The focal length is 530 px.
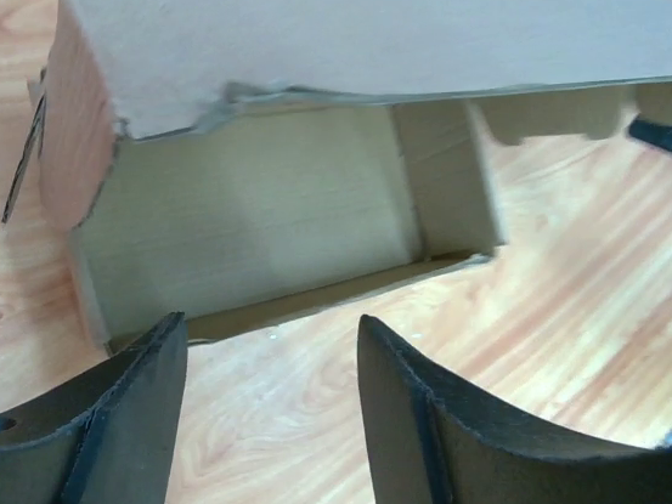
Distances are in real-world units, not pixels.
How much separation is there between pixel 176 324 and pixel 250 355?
0.363 feet

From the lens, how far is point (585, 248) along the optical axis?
0.36 metres

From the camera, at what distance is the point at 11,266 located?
192 mm

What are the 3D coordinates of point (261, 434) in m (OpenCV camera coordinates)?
(-0.034, 0.082, 0.233)

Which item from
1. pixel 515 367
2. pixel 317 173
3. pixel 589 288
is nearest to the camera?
pixel 317 173

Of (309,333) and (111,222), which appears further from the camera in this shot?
(309,333)

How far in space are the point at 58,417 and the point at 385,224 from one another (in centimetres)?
21.8

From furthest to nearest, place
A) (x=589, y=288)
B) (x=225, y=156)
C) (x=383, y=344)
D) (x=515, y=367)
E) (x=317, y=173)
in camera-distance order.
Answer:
(x=589, y=288) > (x=515, y=367) > (x=317, y=173) > (x=225, y=156) > (x=383, y=344)

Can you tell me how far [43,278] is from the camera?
7.74 inches

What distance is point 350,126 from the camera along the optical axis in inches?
10.76

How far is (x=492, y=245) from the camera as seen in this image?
261mm

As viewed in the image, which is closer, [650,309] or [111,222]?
[111,222]

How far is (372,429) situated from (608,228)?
30.5 centimetres

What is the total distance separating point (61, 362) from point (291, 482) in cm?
11.5

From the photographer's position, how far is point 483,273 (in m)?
0.31

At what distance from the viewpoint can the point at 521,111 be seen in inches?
9.18

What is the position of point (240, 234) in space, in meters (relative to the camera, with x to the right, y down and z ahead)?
(-0.044, -0.008, 0.236)

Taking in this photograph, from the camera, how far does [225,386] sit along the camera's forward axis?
0.747 feet

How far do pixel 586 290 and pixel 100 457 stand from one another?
33.9 cm

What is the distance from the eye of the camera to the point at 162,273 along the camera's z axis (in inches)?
8.53

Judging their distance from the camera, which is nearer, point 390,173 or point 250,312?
point 250,312

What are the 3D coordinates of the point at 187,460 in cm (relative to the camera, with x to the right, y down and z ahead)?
(-6.3, 8.9, 21.5)

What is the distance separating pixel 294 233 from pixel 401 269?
0.06 meters
